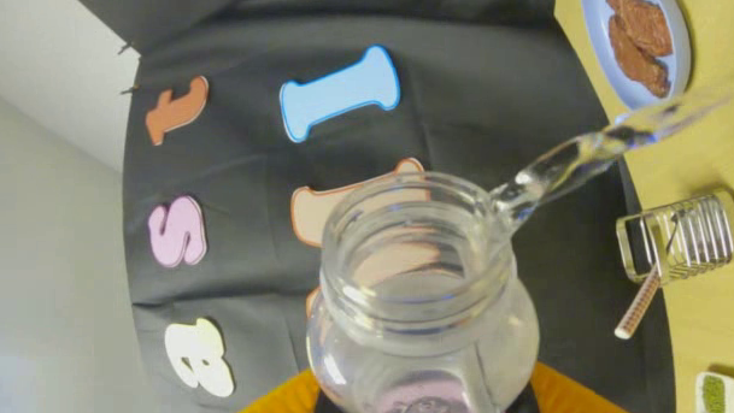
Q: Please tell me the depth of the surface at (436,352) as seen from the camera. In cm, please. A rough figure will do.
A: 9 centimeters
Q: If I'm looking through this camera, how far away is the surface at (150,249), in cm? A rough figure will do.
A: 104 centimeters
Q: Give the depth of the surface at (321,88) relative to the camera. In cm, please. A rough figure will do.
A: 89 centimeters
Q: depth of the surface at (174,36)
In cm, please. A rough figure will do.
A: 120 centimeters
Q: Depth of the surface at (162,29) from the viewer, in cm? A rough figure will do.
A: 118 centimeters
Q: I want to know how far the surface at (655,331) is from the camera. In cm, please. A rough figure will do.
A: 51 centimeters
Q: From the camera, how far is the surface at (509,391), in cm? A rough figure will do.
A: 9 centimeters
